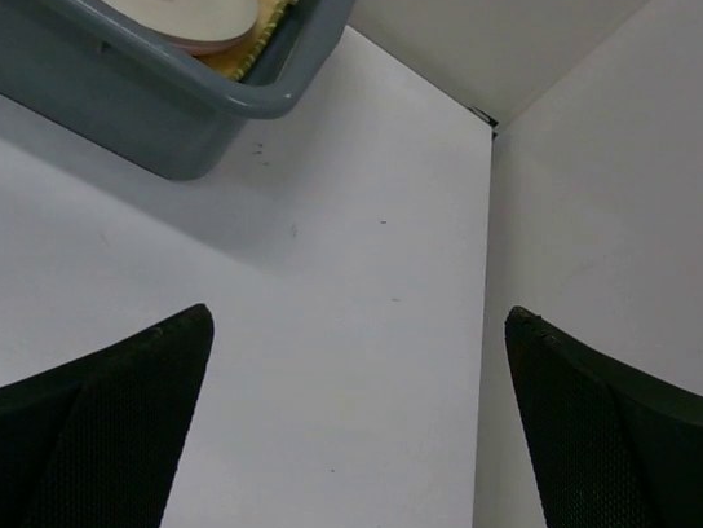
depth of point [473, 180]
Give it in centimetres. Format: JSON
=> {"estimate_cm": 66.0}
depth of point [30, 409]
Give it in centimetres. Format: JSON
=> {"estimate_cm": 7.7}
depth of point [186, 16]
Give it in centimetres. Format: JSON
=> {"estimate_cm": 48.6}
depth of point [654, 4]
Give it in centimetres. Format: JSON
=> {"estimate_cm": 56.4}
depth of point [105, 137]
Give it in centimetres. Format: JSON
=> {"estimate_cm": 39.7}
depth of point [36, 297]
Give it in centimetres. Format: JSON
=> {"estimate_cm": 34.0}
